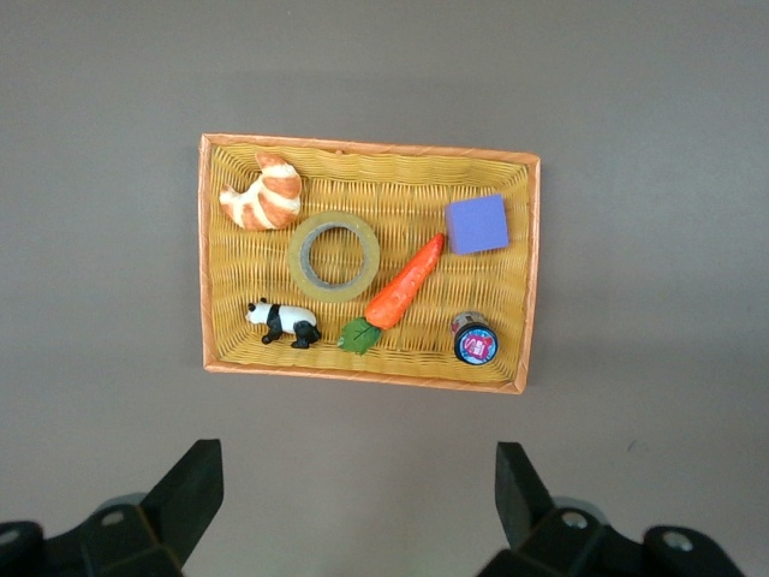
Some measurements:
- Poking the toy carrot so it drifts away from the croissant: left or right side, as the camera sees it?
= left
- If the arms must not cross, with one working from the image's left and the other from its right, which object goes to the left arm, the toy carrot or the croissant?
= the croissant
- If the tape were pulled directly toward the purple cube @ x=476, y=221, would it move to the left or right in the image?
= right
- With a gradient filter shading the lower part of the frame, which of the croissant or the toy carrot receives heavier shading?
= the toy carrot
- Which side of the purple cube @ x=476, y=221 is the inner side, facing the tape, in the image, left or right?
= left
